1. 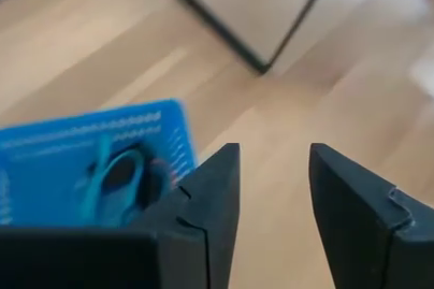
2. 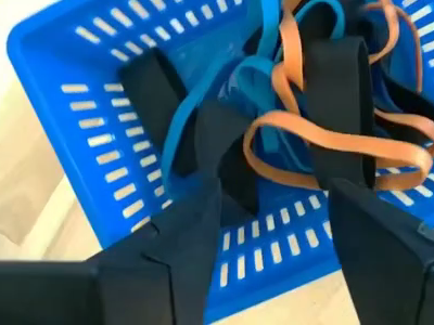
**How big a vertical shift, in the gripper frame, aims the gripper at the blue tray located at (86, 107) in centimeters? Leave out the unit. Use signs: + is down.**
-2.0

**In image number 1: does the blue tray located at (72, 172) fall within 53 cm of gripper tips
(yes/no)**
Yes

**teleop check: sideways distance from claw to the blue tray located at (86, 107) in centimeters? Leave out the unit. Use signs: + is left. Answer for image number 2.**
+6.8

